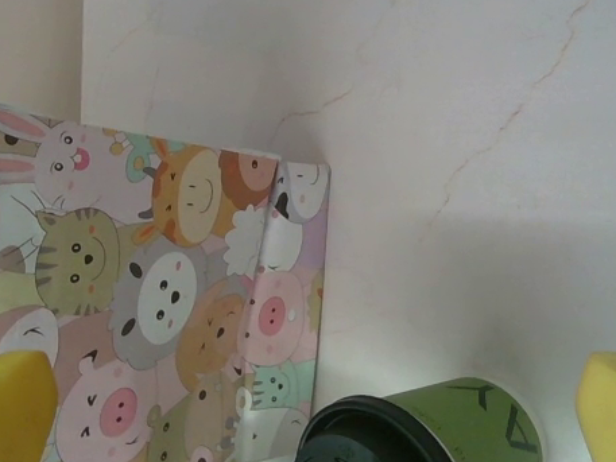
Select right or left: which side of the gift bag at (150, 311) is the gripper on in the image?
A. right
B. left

A

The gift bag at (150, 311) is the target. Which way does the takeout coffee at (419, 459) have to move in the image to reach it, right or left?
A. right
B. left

B

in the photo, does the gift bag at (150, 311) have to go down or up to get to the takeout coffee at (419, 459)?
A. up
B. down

B

